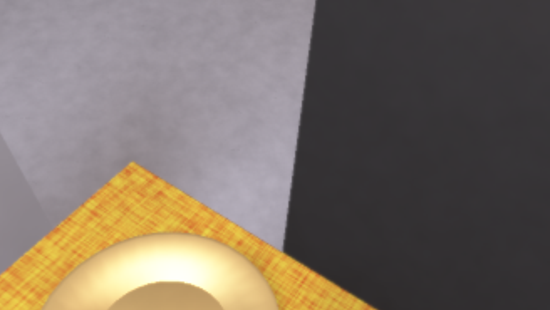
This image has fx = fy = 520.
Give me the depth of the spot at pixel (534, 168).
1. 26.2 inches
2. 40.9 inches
1. 26.2 inches

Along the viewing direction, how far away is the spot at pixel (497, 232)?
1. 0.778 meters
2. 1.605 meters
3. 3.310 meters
1. 0.778 meters

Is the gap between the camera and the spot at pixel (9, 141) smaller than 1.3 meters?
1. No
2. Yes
1. No

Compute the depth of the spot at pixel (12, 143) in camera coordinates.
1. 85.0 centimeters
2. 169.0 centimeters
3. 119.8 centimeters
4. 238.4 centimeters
2. 169.0 centimeters

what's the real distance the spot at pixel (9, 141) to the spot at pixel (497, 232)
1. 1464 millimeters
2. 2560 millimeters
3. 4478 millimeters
1. 1464 millimeters

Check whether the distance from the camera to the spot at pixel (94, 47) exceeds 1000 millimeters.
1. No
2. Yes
2. Yes

